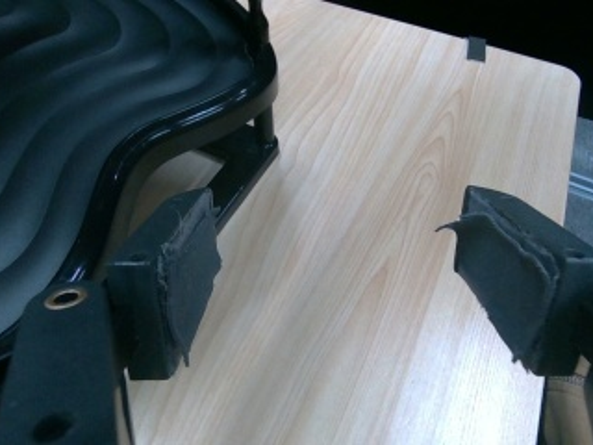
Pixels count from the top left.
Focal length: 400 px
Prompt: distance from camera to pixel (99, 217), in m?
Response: 0.194 meters.

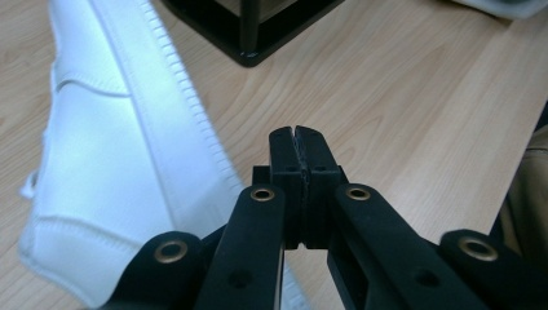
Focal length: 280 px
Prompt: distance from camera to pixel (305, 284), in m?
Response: 0.192 meters.

